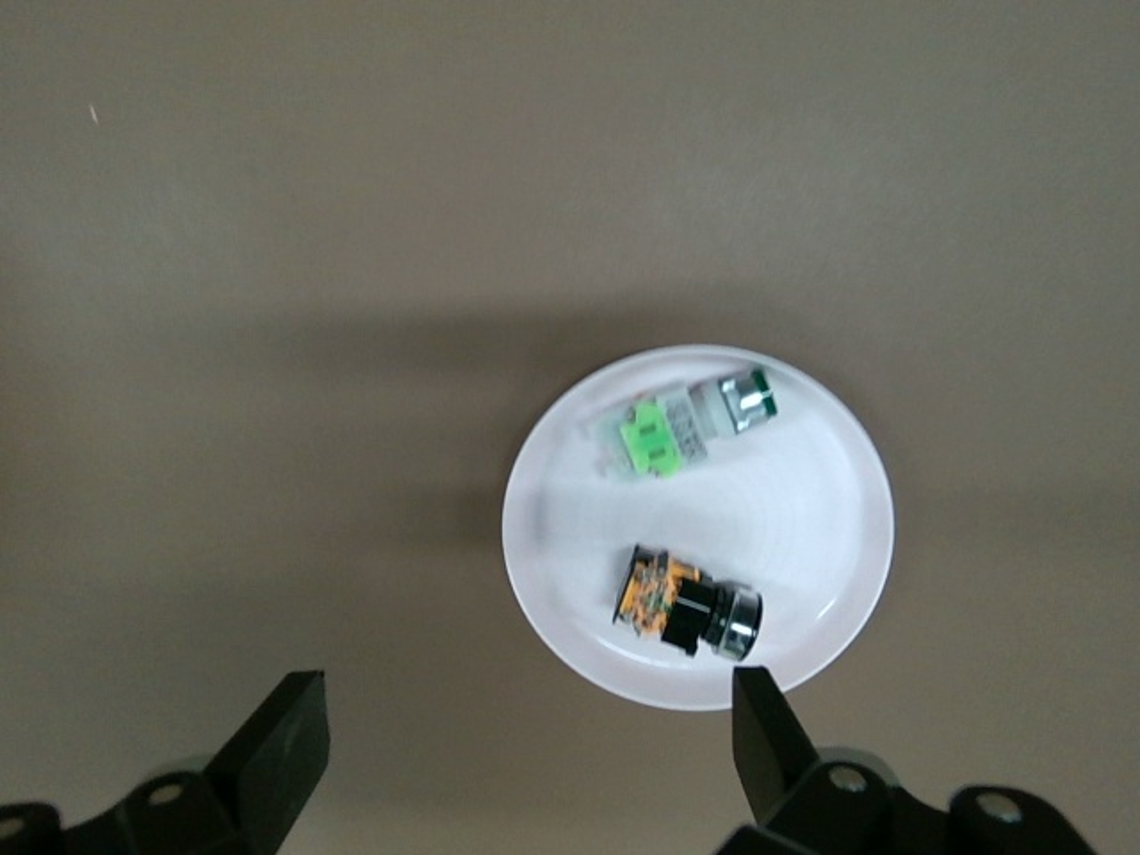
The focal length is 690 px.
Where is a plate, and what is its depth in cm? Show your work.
Location: (786, 512)
Edges: (503, 528), (893, 528)
Span in the image = 893 - 503 = 390 px
Physical span ≈ 18.5 cm
Depth = focal length × physical span / span in the image = 690 × 18.5 / 390 = 32.7 cm
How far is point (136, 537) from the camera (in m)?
0.380
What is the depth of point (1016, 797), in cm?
9.5
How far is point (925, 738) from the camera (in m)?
0.358
